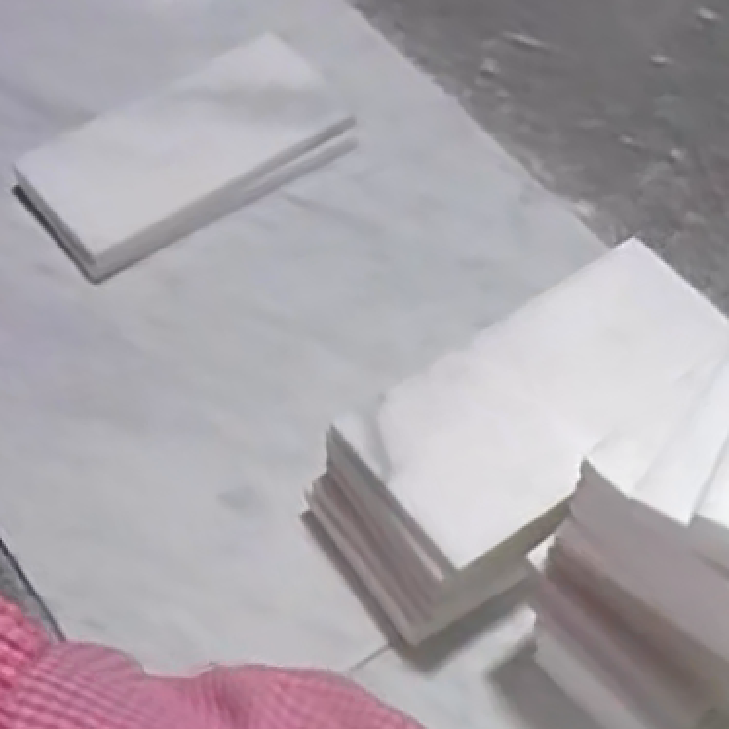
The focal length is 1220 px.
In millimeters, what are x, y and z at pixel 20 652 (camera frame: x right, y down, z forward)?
(-90, 75, 314)

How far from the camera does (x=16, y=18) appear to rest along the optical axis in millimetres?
698

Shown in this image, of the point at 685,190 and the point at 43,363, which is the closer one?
the point at 43,363

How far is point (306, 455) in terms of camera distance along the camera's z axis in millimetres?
514

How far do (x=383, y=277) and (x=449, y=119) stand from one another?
109mm

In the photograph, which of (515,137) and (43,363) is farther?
(515,137)

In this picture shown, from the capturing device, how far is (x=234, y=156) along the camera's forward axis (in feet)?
2.005

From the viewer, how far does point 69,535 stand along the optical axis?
50.1 cm

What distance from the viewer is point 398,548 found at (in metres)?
0.428

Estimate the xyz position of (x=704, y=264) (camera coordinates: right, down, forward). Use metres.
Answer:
(0.164, -0.047, 0.590)

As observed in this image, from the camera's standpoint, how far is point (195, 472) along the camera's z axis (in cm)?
51.6

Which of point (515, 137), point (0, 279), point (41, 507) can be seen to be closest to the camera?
point (41, 507)

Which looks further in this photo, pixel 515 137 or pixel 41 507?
pixel 515 137

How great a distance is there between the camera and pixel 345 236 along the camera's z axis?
0.592 meters

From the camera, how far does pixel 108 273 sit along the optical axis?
22.80 inches

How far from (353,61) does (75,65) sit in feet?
0.479

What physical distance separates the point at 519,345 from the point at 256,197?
0.200 m

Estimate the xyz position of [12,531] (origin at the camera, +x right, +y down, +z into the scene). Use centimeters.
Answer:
(-14.7, 7.0, 50.6)

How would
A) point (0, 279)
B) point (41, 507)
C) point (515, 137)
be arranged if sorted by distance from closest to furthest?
point (41, 507) → point (0, 279) → point (515, 137)

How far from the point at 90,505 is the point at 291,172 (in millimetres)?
200

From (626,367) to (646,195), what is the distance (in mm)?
197

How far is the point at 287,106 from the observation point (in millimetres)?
626
